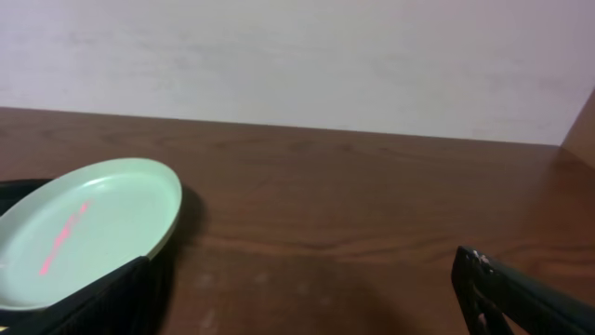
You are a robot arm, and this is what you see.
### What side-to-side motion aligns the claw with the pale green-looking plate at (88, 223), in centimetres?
left 22.2cm

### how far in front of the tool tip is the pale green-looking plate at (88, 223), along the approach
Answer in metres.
0.192m

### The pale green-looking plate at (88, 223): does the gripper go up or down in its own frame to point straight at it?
down

